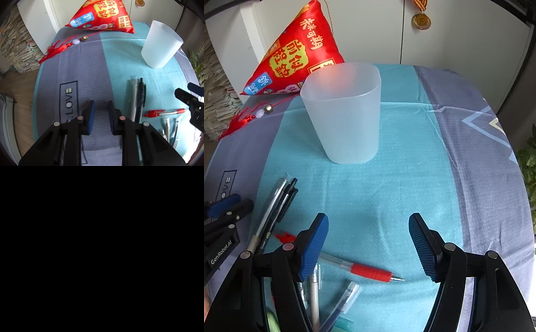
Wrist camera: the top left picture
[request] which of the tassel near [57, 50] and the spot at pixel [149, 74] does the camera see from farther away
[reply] The tassel near [57, 50]
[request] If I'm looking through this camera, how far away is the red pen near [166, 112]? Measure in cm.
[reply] Approx. 11.2 cm
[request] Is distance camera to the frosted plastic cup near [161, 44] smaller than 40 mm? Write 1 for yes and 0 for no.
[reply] 0
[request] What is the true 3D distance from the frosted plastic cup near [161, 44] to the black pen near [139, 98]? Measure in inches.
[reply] Approx. 4.2 in
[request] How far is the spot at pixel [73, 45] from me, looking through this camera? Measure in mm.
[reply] Approx. 191 mm
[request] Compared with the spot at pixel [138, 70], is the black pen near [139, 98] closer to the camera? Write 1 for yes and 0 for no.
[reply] 1
